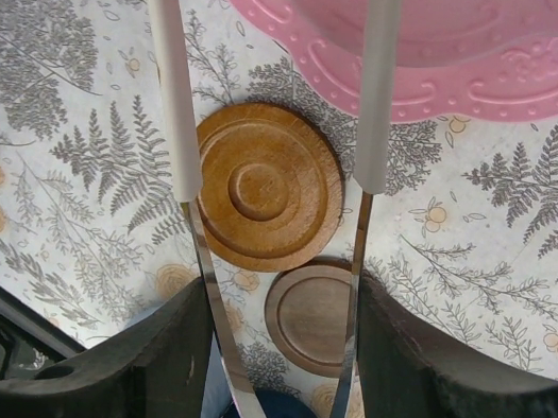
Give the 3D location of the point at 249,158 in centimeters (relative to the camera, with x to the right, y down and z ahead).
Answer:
(-1.8, -3.1, 28.7)

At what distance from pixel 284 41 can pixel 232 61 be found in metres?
0.043

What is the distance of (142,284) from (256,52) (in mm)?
194

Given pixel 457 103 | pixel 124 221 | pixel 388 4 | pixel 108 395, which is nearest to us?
pixel 108 395

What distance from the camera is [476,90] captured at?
233mm

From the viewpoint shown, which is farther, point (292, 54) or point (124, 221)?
point (124, 221)

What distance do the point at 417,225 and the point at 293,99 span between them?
4.16 inches

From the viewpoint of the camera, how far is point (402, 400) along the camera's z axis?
0.262 feet

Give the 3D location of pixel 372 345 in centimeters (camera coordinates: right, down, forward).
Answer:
(2.2, 3.3, 10.8)

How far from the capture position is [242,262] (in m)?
0.308

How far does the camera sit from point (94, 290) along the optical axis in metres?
0.371

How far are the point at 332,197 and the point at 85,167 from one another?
0.183m

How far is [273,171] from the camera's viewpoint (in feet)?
0.936

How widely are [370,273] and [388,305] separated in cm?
18.5

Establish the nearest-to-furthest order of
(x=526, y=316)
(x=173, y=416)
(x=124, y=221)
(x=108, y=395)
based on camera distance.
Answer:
(x=108, y=395) → (x=173, y=416) → (x=526, y=316) → (x=124, y=221)

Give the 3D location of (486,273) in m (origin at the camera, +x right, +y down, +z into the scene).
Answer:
(0.124, 0.039, 0.271)

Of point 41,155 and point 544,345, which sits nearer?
point 544,345

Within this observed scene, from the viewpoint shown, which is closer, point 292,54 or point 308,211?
point 292,54

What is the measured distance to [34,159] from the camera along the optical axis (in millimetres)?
348

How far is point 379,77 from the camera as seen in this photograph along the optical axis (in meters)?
0.117

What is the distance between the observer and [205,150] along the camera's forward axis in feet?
0.949

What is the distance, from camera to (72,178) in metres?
0.343

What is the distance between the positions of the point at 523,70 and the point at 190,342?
0.691 feet
